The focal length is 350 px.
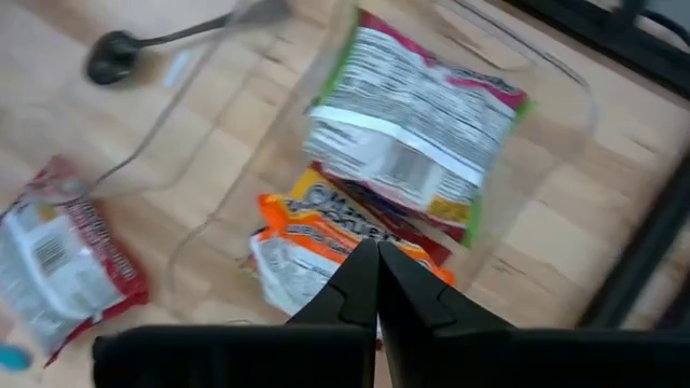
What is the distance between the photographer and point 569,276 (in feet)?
1.00

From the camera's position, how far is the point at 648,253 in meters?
0.29

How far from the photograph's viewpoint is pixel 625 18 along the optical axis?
0.27m

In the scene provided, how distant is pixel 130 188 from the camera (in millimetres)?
333

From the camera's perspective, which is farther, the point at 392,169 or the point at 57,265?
the point at 57,265

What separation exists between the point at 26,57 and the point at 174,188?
0.653 feet

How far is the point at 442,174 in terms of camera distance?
0.22m

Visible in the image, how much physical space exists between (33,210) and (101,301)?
10.0 cm

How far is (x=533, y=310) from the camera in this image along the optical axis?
0.31m

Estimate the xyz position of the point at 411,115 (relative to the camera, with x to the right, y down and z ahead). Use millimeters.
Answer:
(39, -48, 211)

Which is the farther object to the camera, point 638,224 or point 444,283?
point 638,224

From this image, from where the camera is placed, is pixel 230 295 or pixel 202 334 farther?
pixel 230 295

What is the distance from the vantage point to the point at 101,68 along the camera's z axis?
1.057 ft

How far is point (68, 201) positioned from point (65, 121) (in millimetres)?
87

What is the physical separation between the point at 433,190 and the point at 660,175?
22.9cm

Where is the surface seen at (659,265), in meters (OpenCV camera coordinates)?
(0.261, 0.058, 0.290)

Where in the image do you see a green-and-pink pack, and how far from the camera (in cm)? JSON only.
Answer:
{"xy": [415, 129], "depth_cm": 21.0}

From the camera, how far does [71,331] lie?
1.004 ft

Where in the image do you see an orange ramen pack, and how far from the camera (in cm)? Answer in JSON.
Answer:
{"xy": [323, 232], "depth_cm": 21.3}
